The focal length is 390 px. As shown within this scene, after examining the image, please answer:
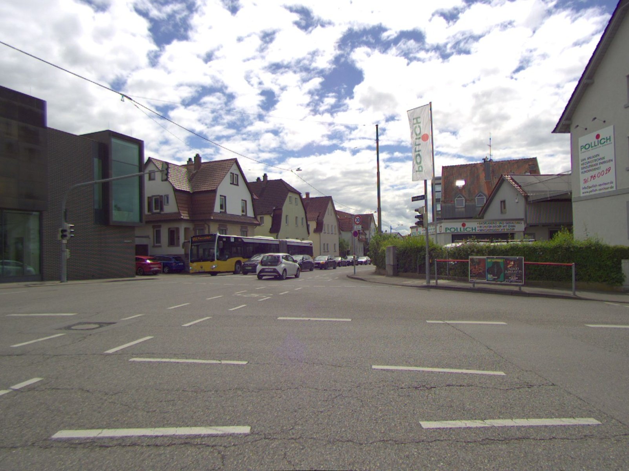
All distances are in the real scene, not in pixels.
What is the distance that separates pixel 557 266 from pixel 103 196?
26.2 metres

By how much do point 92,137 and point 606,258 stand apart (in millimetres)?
28702

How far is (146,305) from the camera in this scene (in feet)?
30.3

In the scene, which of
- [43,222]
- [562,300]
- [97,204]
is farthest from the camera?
[97,204]

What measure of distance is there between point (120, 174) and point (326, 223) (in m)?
46.7

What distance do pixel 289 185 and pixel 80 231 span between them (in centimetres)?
3134

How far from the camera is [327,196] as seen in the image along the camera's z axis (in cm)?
6635

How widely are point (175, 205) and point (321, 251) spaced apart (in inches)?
1225

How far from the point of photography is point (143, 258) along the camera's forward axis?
30.8 meters

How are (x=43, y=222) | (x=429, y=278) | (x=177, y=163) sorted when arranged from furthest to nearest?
(x=177, y=163), (x=43, y=222), (x=429, y=278)

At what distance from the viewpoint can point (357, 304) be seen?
984 centimetres

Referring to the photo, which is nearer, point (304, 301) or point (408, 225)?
point (304, 301)

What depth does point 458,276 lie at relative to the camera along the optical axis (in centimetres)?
1659

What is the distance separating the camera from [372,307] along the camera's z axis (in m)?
9.32

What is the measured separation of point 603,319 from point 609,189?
14.5 m

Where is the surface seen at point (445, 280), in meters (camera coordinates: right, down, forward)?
(5.20, 1.73, 15.28)

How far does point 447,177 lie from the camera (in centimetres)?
5398

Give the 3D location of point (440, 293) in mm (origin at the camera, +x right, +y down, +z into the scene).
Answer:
(4130, 1821, 12586)

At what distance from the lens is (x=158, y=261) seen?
31691 mm

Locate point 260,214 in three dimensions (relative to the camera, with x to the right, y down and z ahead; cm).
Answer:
(-700, -266, 4991)

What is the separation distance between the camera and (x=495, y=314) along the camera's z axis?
835cm

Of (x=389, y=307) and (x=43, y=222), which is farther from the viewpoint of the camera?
(x=43, y=222)

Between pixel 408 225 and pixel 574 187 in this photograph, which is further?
pixel 408 225
